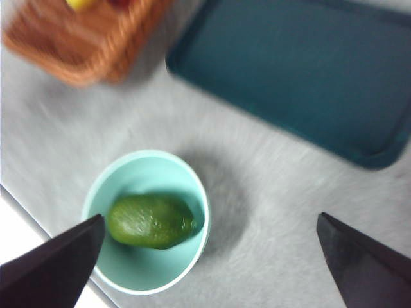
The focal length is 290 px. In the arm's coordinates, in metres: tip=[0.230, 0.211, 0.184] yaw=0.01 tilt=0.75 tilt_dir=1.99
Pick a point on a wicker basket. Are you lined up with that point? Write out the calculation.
Wicker basket: pixel (83, 44)
Where the gripper would land, going straight down: (270, 235)
Offset right in the picture: about -0.232 m
Offset up in the picture: about 0.246 m
Picture right, in the arm's axes = (cos(yaw), sin(yaw)) = (cos(0.01), sin(0.01)) = (1.000, 0.010)
Picture up, in the arm's axes = (-sin(yaw), cos(yaw)) = (-0.010, 1.000)
Move = offset right * picture right + offset up * picture up = -0.232 * (1.000, 0.010) + 0.246 * (-0.010, 1.000) = (-0.234, 0.244) m
Goal = tip + move = (0.230, 0.211) + (-0.234, 0.244) = (-0.004, 0.455) m
Distance to move = sqrt((-0.234)^2 + 0.244^2) = 0.338 m
Lined up (within 0.02 m)? 0.338 >= 0.02, so no
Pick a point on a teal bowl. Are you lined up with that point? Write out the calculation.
Teal bowl: pixel (142, 176)
Where the gripper would land, going straight down: (270, 235)
Offset right in the picture: about -0.119 m
Offset up in the picture: about 0.056 m
Picture right, in the arm's axes = (cos(yaw), sin(yaw)) = (cos(0.01), sin(0.01)) = (1.000, 0.010)
Picture up, in the arm's axes = (-sin(yaw), cos(yaw)) = (-0.010, 1.000)
Move = offset right * picture right + offset up * picture up = -0.119 * (1.000, 0.010) + 0.056 * (-0.010, 1.000) = (-0.120, 0.055) m
Goal = tip + move = (0.230, 0.211) + (-0.120, 0.055) = (0.110, 0.266) m
Distance to move = sqrt((-0.120)^2 + 0.055^2) = 0.132 m
Lined up (within 0.02 m)? 0.132 >= 0.02, so no
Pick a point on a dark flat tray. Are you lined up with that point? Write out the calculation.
Dark flat tray: pixel (289, 63)
Where the gripper would land, going straight down: (270, 235)
Offset right in the picture: about 0.030 m
Offset up in the picture: about 0.172 m
Picture right, in the arm's axes = (cos(yaw), sin(yaw)) = (cos(0.01), sin(0.01)) = (1.000, 0.010)
Picture up, in the arm's axes = (-sin(yaw), cos(yaw)) = (-0.010, 1.000)
Move = offset right * picture right + offset up * picture up = 0.030 * (1.000, 0.010) + 0.172 * (-0.010, 1.000) = (0.028, 0.172) m
Goal = tip + move = (0.230, 0.211) + (0.028, 0.172) = (0.258, 0.383) m
Distance to move = sqrt(0.028^2 + 0.172^2) = 0.174 m
Lined up (within 0.02 m)? 0.174 >= 0.02, so no
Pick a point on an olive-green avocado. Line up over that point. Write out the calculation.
Olive-green avocado: pixel (151, 222)
Where the gripper would land, going straight down: (270, 235)
Offset right in the picture: about -0.092 m
Offset up in the picture: about 0.009 m
Picture right, in the arm's axes = (cos(yaw), sin(yaw)) = (cos(0.01), sin(0.01)) = (1.000, 0.010)
Picture up, in the arm's axes = (-sin(yaw), cos(yaw)) = (-0.010, 1.000)
Move = offset right * picture right + offset up * picture up = -0.092 * (1.000, 0.010) + 0.009 * (-0.010, 1.000) = (-0.092, 0.008) m
Goal = tip + move = (0.230, 0.211) + (-0.092, 0.008) = (0.138, 0.219) m
Distance to move = sqrt((-0.092)^2 + 0.008^2) = 0.092 m
Already lined up (within 0.02 m)? 0.092 >= 0.02, so no
